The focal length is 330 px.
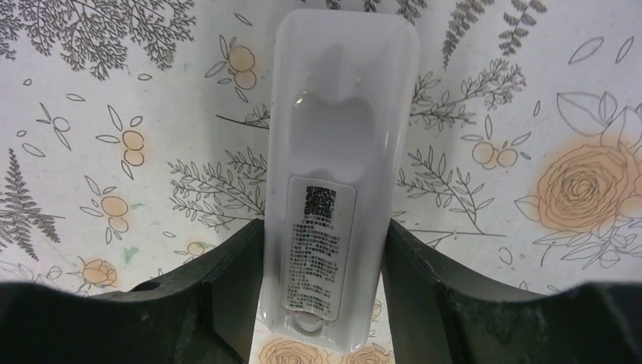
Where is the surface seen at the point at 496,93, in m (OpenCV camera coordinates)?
(0.067, -0.036, 0.127)

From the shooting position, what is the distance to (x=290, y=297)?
0.428ft

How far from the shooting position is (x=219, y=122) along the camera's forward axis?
0.449ft

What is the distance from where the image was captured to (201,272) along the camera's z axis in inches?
3.36

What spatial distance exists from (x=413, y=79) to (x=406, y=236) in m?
0.05

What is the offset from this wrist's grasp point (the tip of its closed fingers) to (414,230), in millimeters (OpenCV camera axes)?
(43, 2, 2)

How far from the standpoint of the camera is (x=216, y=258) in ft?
0.32

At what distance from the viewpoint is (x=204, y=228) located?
0.16 m

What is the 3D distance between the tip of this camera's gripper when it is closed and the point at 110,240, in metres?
0.11

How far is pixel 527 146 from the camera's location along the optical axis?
13.4 centimetres

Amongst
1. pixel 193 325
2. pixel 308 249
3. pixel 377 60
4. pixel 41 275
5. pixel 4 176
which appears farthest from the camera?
pixel 41 275

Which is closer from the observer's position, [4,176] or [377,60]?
[377,60]

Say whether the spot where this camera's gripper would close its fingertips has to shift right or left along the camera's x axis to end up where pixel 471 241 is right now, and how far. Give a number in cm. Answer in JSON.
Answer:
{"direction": "right", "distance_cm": 7.0}

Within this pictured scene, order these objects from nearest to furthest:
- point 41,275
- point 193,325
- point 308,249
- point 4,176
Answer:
point 193,325 < point 308,249 < point 4,176 < point 41,275

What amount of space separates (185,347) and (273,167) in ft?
0.23

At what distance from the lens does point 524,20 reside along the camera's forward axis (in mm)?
116

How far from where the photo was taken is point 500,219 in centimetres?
14.8

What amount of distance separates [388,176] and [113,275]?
6.07 inches

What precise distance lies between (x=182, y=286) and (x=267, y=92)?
84mm

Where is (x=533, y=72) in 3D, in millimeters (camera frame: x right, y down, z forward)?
(79, -43, 123)

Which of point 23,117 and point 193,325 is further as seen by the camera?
point 23,117

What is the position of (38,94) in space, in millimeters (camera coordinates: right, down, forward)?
(-120, -38, 136)

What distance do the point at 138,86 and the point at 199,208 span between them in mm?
57

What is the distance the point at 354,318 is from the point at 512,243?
8.3 cm

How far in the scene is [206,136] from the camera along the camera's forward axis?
13.9 centimetres

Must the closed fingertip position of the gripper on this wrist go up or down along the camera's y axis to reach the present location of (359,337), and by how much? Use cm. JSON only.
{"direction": "down", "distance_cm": 4.3}

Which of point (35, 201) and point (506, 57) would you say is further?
point (35, 201)
